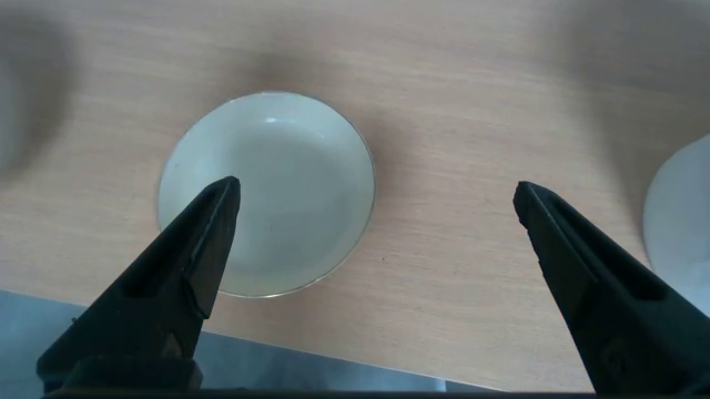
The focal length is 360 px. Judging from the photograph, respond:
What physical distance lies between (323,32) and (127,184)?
21.3cm

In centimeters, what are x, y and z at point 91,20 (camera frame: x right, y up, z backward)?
(-24.4, 16.6, -33.4)

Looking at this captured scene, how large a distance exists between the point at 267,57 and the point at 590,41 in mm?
287

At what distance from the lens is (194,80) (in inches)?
12.43

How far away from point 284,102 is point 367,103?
2.88 inches

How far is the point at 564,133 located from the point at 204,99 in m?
0.31

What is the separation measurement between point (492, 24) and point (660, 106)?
159mm

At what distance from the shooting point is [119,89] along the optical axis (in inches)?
12.40

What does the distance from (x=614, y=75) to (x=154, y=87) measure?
400 millimetres

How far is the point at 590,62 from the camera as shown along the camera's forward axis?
31.2 centimetres

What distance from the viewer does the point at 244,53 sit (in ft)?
1.06

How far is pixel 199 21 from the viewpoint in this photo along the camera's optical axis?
330 mm

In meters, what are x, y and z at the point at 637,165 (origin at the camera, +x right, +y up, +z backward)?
(0.235, 0.027, -0.294)

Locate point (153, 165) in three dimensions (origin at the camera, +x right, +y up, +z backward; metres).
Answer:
(-0.165, 0.027, -0.299)

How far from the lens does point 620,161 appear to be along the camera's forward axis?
295 millimetres

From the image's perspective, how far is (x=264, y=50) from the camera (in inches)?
12.71

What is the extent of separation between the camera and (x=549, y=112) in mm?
305

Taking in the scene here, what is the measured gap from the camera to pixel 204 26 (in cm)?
32.9
